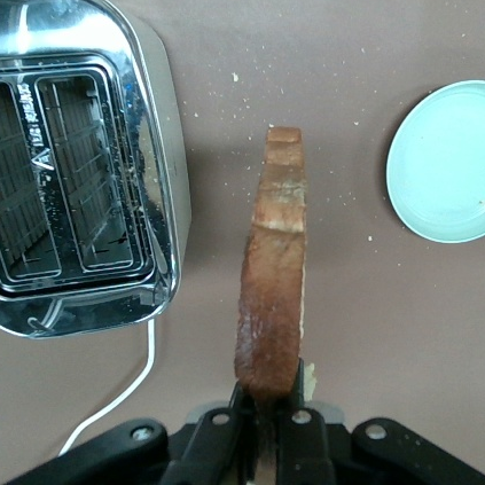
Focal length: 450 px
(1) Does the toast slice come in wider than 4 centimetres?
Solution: no
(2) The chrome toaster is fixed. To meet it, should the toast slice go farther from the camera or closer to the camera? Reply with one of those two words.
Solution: farther
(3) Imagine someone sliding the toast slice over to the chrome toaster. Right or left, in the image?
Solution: left
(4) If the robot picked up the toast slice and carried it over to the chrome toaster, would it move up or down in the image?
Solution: up
